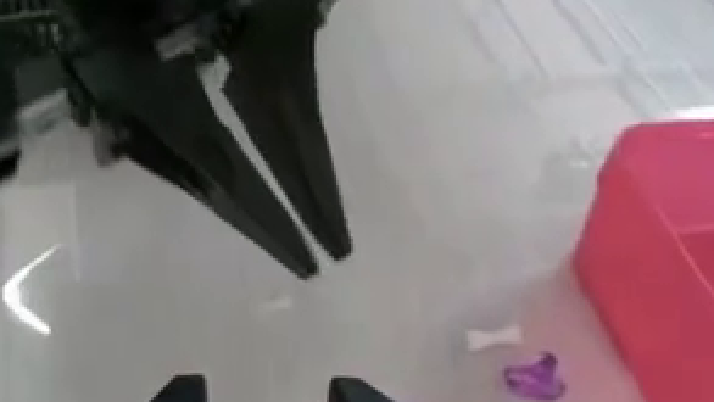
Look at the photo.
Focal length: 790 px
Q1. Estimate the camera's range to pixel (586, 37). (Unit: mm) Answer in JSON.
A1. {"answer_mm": 515}

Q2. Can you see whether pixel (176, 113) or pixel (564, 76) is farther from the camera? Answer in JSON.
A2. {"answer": "pixel (564, 76)"}

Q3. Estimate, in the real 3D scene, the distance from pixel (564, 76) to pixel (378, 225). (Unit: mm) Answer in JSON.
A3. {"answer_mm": 167}

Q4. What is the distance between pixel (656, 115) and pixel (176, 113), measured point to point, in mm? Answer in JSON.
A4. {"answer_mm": 329}

